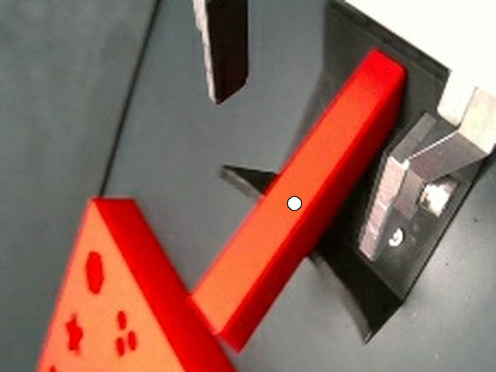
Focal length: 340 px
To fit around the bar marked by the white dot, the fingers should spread 1.6 inches.
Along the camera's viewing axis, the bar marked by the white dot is 6.9 inches out.
